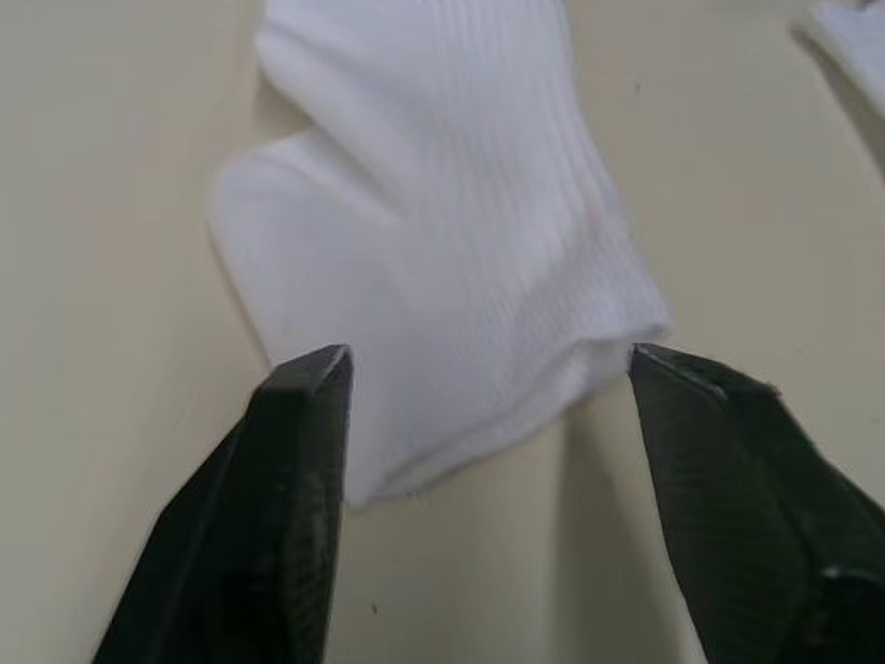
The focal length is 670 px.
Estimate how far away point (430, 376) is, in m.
0.11
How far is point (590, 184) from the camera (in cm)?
11.7
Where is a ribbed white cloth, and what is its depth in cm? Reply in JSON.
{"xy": [437, 230], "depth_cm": 11.4}
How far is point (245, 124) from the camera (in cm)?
15.0
